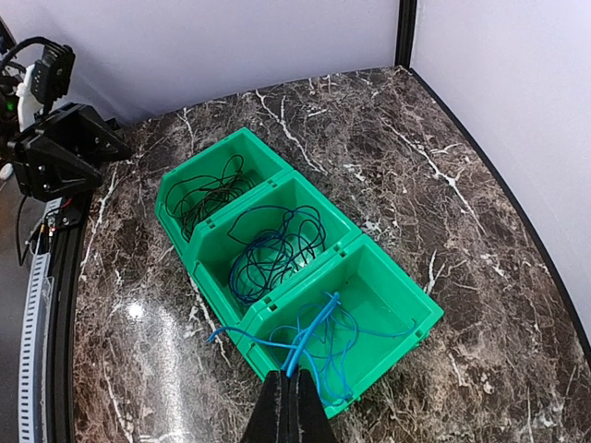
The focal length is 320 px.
From where the picture was taken, the spot at pixel column 305, row 292 is about 30.5 centimeters away.
Of the two, the spot at pixel column 121, row 177 and the spot at pixel column 51, row 118, the one nearest the camera is the spot at pixel column 51, row 118.
The distance of the spot at pixel column 121, row 177 from the spot at pixel column 356, row 245 is about 45.7 centimeters.
